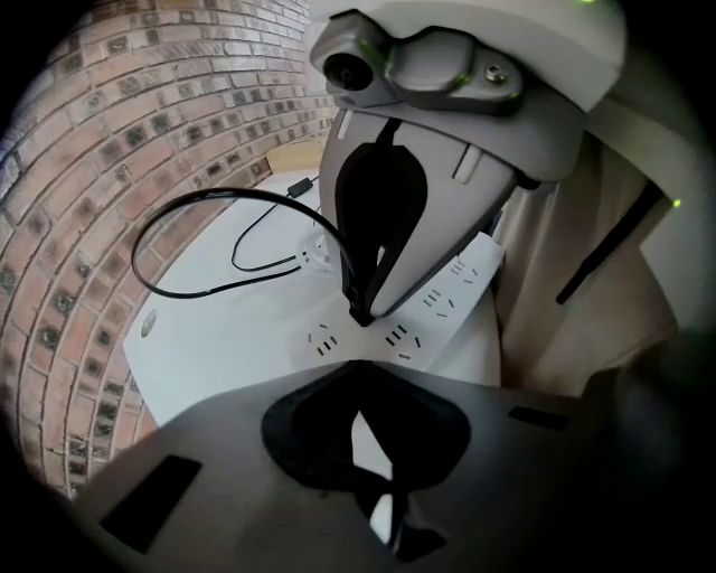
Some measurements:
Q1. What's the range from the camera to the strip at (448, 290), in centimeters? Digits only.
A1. 14.4

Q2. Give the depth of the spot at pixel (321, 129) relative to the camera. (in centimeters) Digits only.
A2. 72.5

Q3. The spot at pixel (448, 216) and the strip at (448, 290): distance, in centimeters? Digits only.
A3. 9.5

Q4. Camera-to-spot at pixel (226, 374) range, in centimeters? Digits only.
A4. 13.6

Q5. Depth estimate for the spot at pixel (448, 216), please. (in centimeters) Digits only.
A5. 6.8

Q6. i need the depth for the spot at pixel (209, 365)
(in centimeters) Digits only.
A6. 14.2

